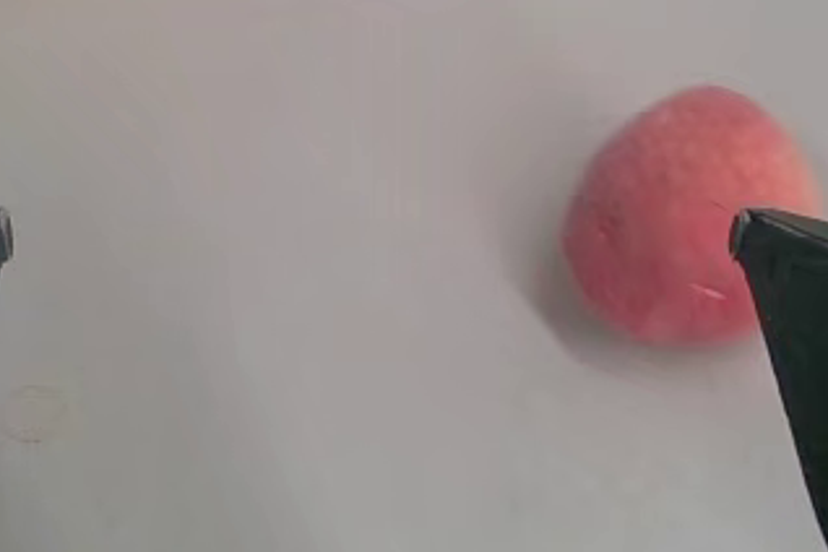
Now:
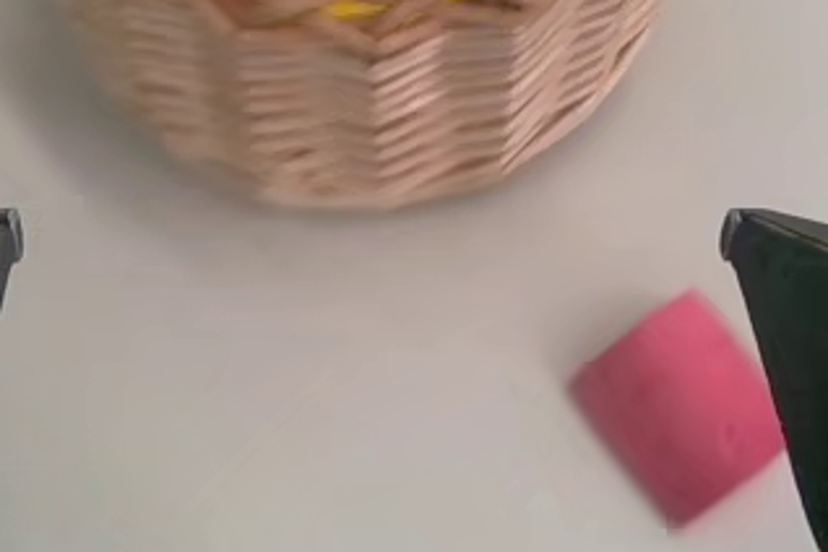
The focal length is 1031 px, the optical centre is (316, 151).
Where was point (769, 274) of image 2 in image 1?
on the gripper
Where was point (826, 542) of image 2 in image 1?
on the gripper
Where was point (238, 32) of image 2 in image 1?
moved
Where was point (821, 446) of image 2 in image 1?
on the gripper
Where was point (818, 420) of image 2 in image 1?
on the gripper
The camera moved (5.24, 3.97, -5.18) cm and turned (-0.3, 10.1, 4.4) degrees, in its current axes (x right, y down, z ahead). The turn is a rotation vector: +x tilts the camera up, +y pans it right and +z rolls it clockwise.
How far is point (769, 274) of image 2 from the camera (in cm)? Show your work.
In image 1: it moves with the camera, so can't triangulate
Depth by eye ≈ 9.6 cm
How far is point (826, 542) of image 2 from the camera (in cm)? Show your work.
In image 1: it moves with the camera, so can't triangulate
Depth by eye ≈ 8.5 cm
